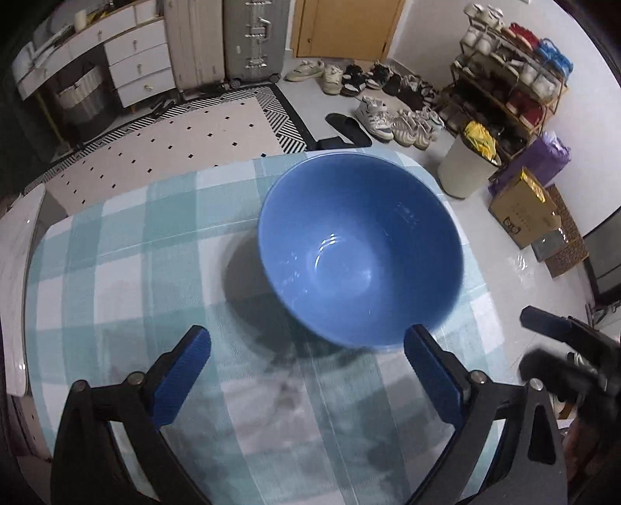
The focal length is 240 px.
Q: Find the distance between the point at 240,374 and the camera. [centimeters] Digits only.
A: 18.9
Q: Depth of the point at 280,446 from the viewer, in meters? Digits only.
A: 0.165
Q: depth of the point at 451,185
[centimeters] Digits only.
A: 89.7
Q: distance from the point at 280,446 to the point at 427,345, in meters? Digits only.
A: 0.171
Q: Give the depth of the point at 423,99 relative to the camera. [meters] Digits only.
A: 1.245
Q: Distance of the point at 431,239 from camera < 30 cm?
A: Yes
